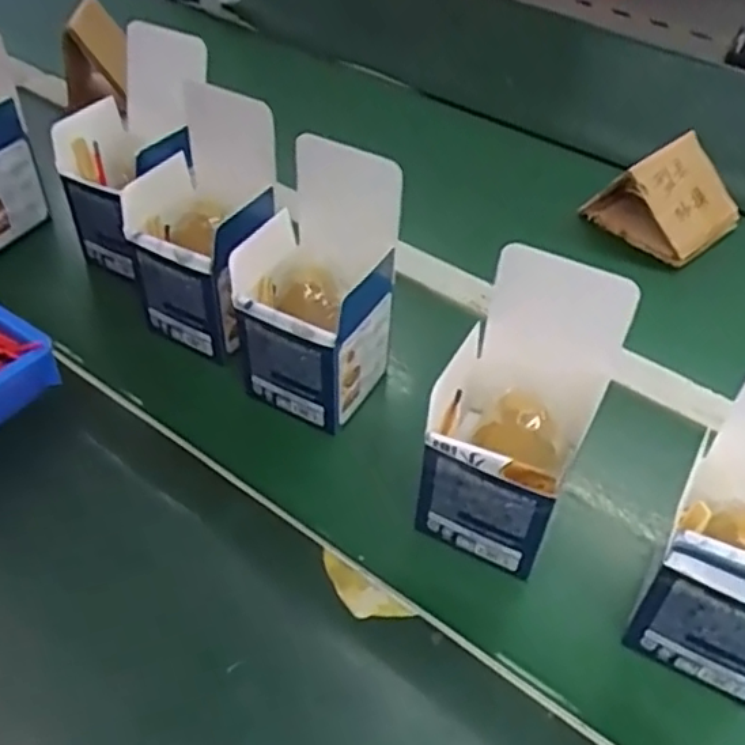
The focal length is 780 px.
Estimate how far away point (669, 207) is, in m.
0.72
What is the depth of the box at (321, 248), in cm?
55.4
